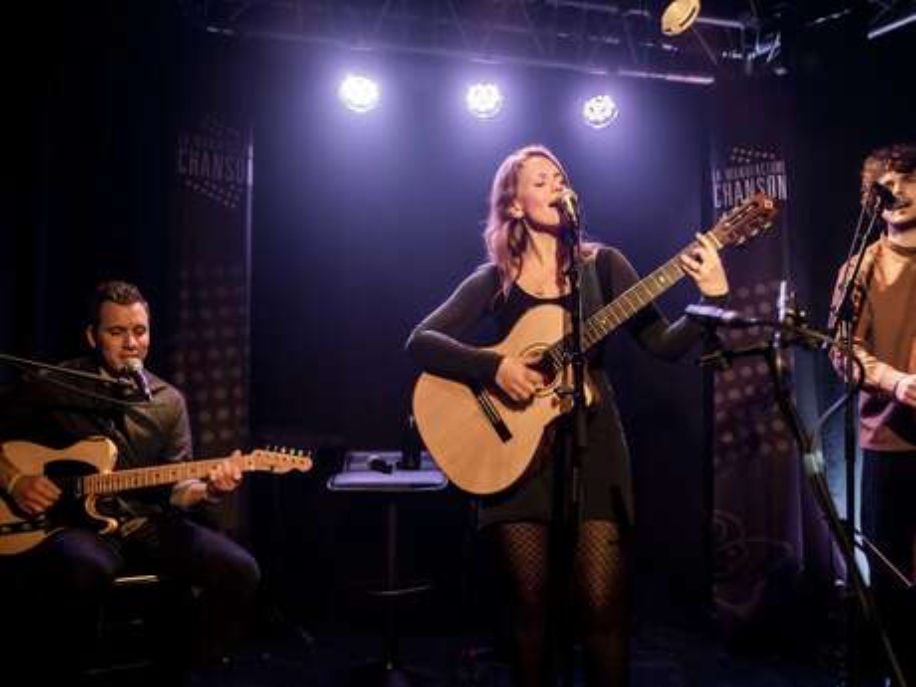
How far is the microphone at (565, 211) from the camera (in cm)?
277.0
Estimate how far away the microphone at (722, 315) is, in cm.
222.9
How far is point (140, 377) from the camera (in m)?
3.901
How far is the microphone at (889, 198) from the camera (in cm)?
341.3
